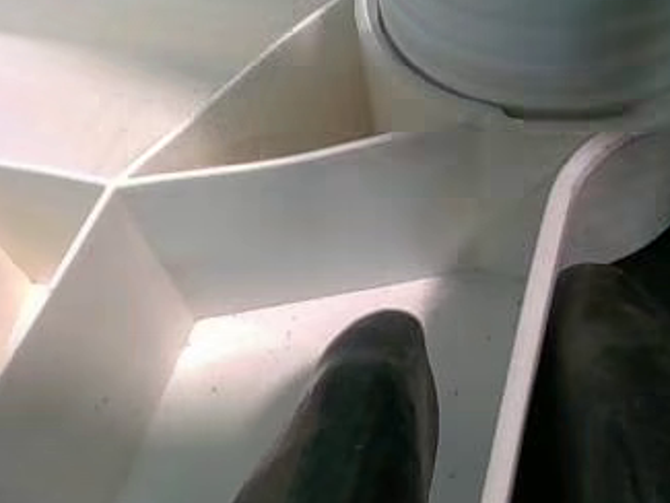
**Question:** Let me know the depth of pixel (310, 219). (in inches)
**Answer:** 4.6 inches

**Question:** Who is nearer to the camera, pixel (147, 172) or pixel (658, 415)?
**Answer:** pixel (658, 415)

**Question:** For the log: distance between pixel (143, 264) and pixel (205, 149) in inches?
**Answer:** 0.8 inches

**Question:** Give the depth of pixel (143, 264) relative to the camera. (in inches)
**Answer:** 5.0 inches

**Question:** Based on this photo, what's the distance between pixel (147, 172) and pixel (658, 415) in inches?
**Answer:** 3.2 inches

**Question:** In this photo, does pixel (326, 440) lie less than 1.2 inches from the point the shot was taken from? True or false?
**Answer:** false

